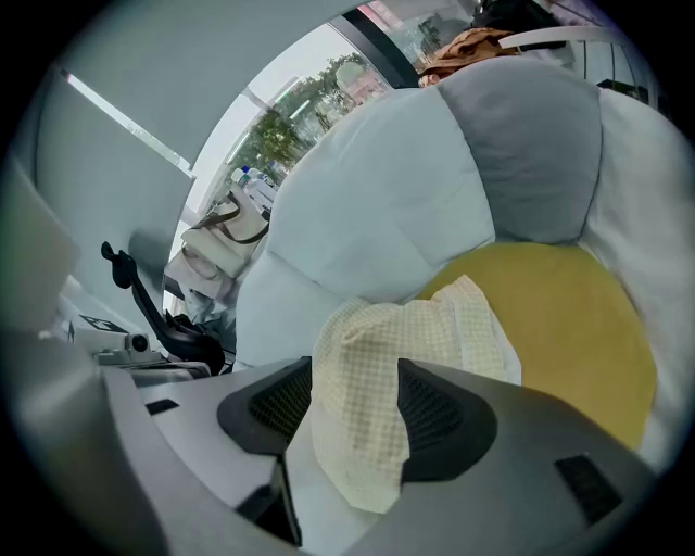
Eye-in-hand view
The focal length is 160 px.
Point 285,425 lies at roughly 62 mm from the camera.
The direct distance between point 316,329 and point 455,342 works out to 206 mm.
From the lens, point 464,186 is about 199 mm away.
Point 455,342 sits 131 mm from the camera.
The estimated depth of point 354,375 from the camera is 135 mm.
